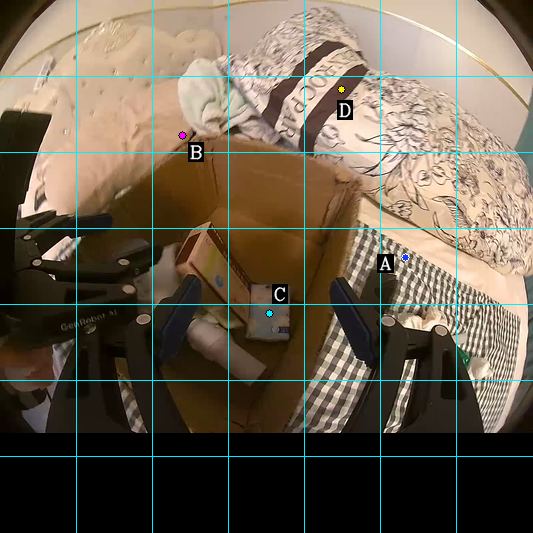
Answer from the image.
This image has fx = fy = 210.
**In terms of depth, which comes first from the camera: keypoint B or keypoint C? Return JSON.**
{"answer": "keypoint C"}

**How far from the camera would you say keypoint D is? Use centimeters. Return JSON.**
{"answer_cm": 31.9}

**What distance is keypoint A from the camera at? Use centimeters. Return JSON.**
{"answer_cm": 32.0}

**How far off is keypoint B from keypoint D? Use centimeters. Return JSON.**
{"answer_cm": 40.9}

